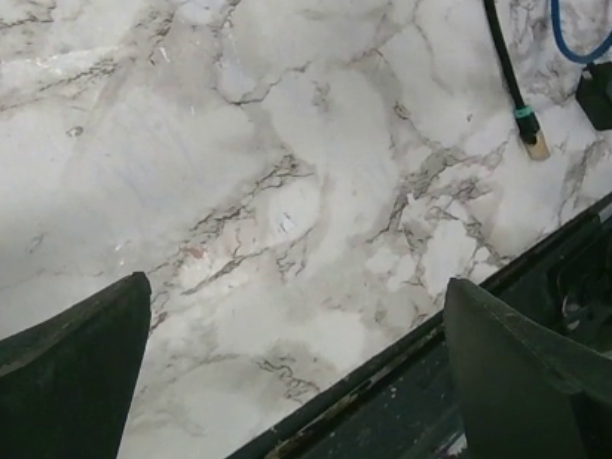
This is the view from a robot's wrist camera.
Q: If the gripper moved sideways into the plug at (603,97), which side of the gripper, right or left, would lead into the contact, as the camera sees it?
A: right
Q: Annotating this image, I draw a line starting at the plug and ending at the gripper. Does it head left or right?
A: left
